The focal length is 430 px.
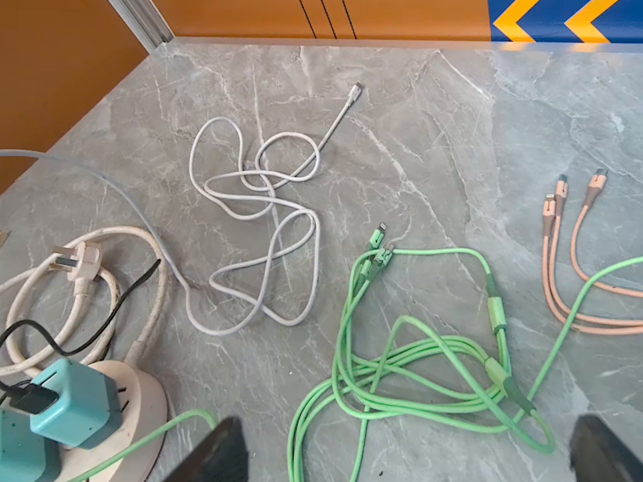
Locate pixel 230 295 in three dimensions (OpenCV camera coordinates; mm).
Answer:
(-74, 42, 403)

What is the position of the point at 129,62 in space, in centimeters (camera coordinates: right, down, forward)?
(-32.5, -29.8, 80.5)

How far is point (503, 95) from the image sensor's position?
1.313 feet

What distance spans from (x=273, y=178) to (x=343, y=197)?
9.2cm

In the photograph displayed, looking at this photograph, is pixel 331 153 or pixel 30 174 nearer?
pixel 331 153

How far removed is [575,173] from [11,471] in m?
0.432

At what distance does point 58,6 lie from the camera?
708 millimetres

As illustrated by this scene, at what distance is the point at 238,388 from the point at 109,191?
33.0 centimetres

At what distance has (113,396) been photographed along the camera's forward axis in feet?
1.151

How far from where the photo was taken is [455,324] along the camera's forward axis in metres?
0.301

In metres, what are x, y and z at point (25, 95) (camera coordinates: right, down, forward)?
(-0.418, -0.204, 0.705)

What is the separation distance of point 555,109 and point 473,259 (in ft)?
0.567

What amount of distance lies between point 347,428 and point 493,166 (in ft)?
0.758

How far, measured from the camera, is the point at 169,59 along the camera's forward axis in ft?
2.369

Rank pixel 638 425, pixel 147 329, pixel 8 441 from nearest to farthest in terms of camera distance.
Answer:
pixel 638 425 → pixel 8 441 → pixel 147 329

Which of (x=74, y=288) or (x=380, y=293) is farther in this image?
(x=74, y=288)

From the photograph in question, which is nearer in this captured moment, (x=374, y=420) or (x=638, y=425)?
(x=638, y=425)

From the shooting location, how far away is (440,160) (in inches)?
15.26

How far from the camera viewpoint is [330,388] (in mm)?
320

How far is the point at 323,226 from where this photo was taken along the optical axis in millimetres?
402

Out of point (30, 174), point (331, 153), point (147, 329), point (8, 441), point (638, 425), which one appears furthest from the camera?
point (30, 174)

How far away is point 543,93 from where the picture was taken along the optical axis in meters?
0.380

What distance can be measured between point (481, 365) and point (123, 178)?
47.6 cm
